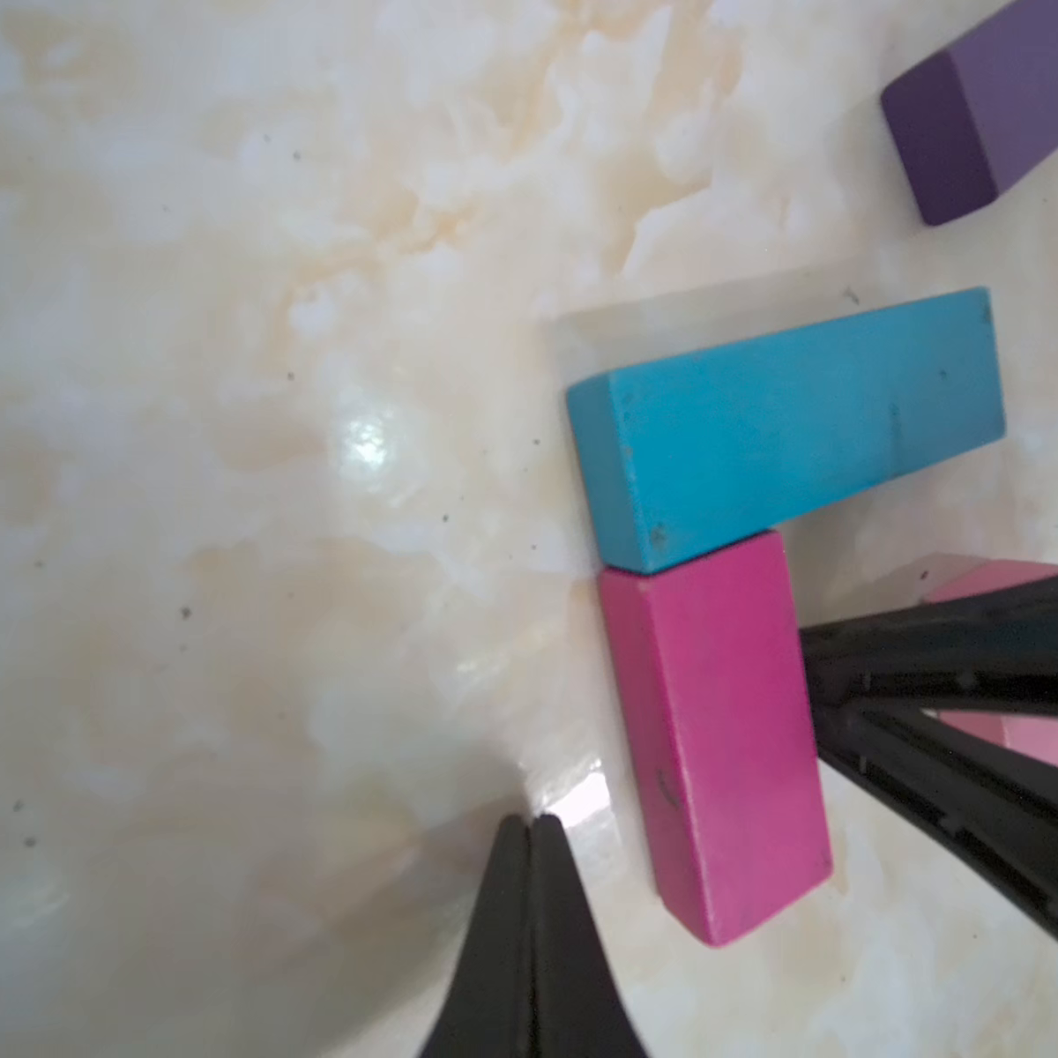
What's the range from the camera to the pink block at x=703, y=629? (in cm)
Maybe 9.3 cm.
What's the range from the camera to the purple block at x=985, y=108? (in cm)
Maybe 11.6 cm.
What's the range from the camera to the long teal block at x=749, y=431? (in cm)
Maybe 9.6 cm.
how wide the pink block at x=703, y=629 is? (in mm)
Probably around 31 mm.
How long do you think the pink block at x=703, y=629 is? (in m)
close to 0.059 m
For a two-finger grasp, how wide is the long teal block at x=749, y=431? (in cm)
Roughly 2.8 cm.
